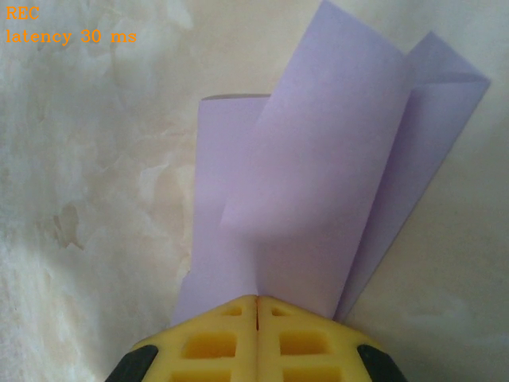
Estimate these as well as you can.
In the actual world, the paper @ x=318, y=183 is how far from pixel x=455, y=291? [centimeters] about 4 centimetres
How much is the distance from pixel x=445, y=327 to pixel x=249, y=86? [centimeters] about 8 centimetres
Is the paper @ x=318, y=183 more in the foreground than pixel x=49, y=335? yep
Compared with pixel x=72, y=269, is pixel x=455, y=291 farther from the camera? nope
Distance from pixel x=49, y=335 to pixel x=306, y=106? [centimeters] about 25 centimetres
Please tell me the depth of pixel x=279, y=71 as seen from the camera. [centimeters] about 9 centimetres
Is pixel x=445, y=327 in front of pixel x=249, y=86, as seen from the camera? yep
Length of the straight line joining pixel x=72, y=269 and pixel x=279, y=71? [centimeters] about 17 centimetres
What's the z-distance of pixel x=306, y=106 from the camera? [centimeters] about 8 centimetres
